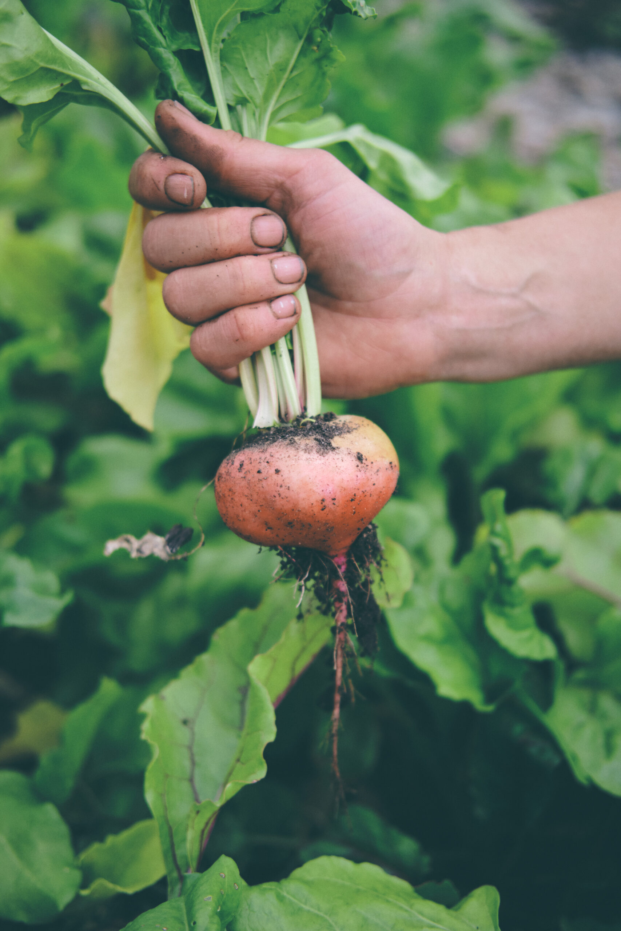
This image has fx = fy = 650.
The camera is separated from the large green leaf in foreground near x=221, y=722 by 24 centimetres.
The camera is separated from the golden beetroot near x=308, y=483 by 22 centimetres.
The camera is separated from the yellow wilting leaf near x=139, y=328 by 27 centimetres.
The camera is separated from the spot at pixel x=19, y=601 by 27 centimetres.
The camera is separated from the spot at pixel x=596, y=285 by 27 centimetres.
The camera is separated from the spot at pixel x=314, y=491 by 22 centimetres.
